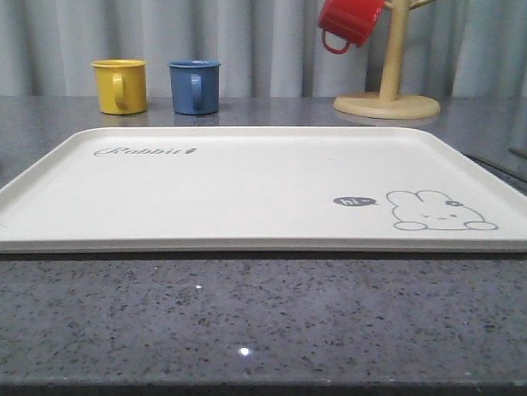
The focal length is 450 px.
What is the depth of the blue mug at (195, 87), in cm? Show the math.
Endpoints: (172, 87), (218, 87)
Actual size ≈ 6.4 cm
Size in the image = 218 − 172 = 46 px
Distance from the camera = focal length × actual size / size in the image = 450 × 6.4 / 46 = 62.6 cm
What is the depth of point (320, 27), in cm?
62.7
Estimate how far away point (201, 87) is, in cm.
61.6
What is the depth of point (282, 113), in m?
0.78
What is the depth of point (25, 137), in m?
0.81
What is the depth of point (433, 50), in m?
0.79
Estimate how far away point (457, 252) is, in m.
0.27
